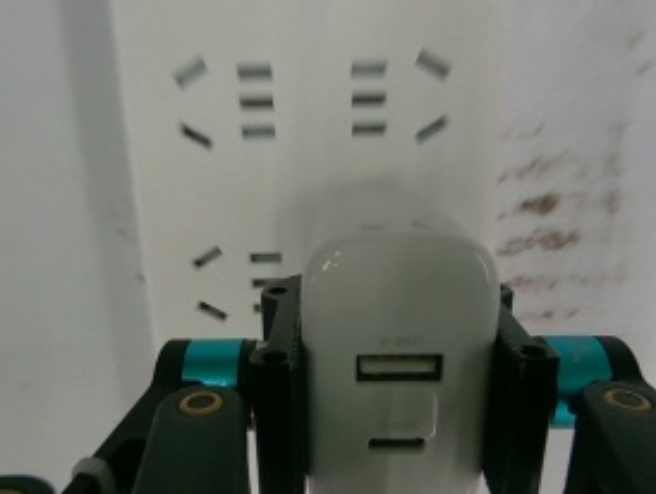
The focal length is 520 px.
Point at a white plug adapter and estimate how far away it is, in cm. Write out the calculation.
Pixel: (401, 305)
Edges: (307, 356), (489, 356)
Size in the image = 489 − 307 = 182 px
True size ≈ 3.0 cm
Depth = focal length × true size ÷ size in the image = 520 × 3.0 ÷ 182 = 8.6 cm
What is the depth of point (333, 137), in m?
0.120
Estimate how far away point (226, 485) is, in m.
0.056
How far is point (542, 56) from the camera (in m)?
0.141
